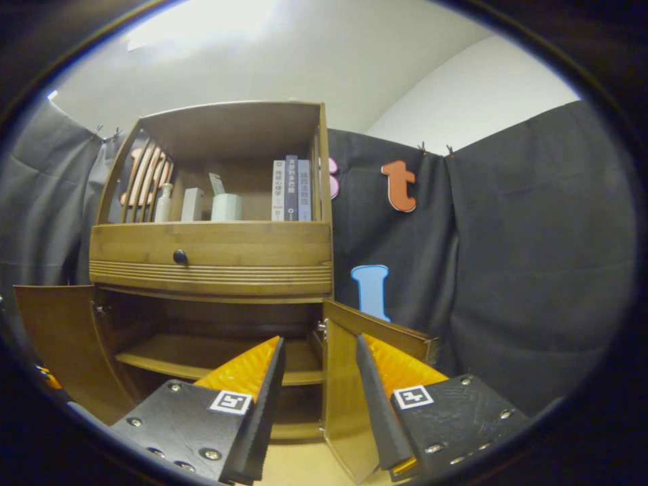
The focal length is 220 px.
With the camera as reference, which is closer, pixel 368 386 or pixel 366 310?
pixel 368 386

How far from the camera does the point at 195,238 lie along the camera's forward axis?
0.344 m

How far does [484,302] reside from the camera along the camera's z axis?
68.2 cm

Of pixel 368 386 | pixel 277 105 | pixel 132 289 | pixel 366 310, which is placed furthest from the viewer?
pixel 366 310

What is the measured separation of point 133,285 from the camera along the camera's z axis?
0.966 ft

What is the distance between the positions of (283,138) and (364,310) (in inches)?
29.47

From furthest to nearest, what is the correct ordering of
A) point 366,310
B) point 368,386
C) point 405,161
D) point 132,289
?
1. point 405,161
2. point 366,310
3. point 132,289
4. point 368,386

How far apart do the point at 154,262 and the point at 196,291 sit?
0.359ft

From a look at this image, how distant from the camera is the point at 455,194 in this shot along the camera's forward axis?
974 mm

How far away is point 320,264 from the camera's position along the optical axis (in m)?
0.384

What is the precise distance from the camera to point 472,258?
805 millimetres

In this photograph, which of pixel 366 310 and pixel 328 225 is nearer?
pixel 328 225

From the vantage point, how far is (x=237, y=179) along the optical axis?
0.725 meters

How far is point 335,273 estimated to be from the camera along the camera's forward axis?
77.6 centimetres

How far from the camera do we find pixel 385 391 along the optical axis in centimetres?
7.6

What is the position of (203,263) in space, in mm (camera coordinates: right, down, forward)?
(-212, 40, 339)

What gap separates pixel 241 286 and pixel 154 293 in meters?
0.188

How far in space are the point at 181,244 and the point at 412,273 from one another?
2.666 ft

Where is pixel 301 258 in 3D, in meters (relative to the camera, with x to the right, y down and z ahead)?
(-0.040, 0.030, 0.379)

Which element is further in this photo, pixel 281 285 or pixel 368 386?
pixel 281 285

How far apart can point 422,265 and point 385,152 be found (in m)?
0.689

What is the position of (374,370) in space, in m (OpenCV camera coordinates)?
(0.029, 0.079, 0.098)

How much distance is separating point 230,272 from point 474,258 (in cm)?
94.3
